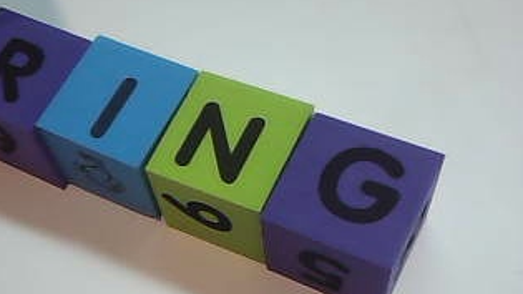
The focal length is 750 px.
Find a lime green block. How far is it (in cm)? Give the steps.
Position in the image: (221, 156)
Edge pixels: (197, 235), (247, 85)
Span in pixels = √((247 - 197)² + (235 - 85)²) = 158 px
Physical span ≈ 6.6 cm
Distance from the camera = focal length · physical span / span in pixels = 750 · 6.6 / 158 = 31.3 cm
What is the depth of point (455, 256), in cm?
31.0
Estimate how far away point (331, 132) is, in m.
0.286
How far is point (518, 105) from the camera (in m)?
0.333
